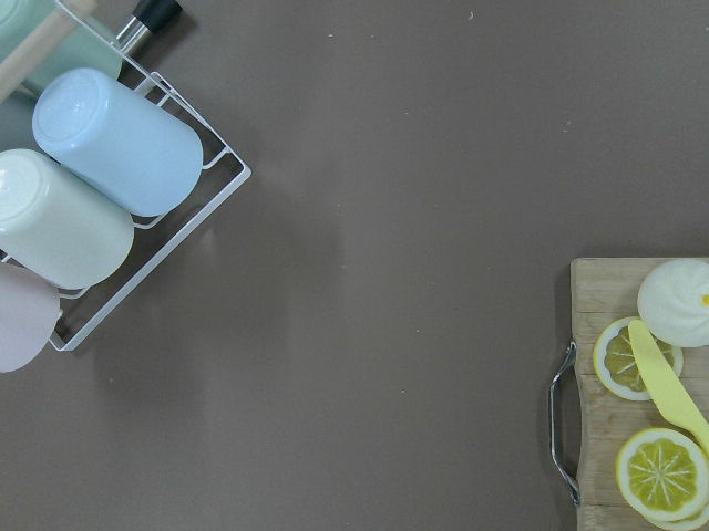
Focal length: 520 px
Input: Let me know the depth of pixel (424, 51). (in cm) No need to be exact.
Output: about 44 centimetres
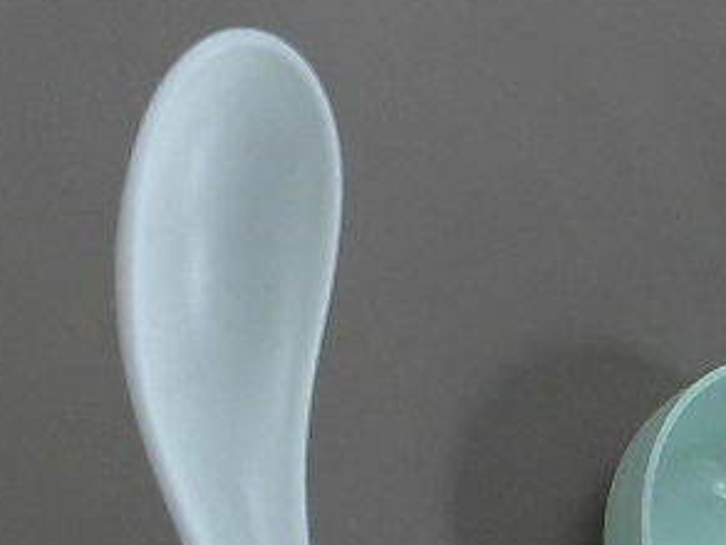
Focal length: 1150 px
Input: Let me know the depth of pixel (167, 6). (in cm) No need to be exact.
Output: about 44 centimetres
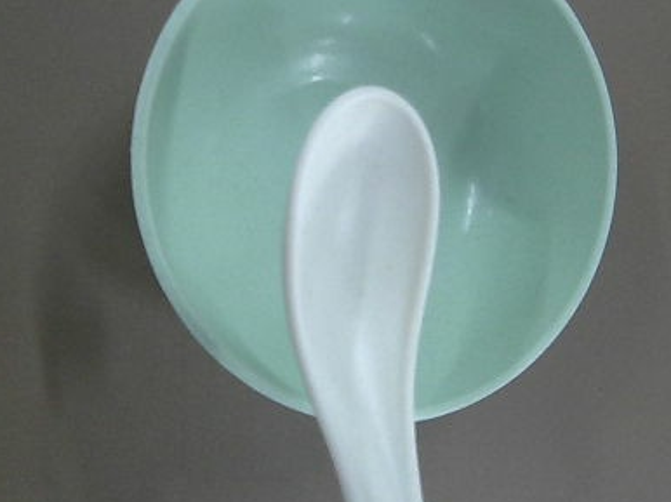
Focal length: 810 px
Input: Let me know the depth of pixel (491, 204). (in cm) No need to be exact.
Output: about 25 centimetres
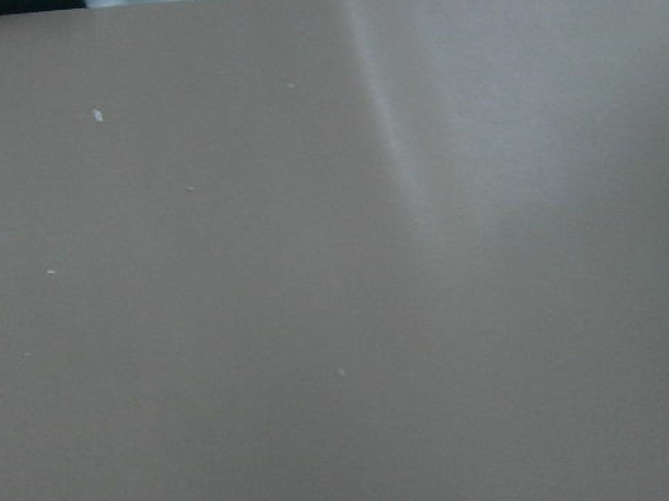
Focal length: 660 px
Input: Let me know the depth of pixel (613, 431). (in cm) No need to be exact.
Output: about 35 centimetres
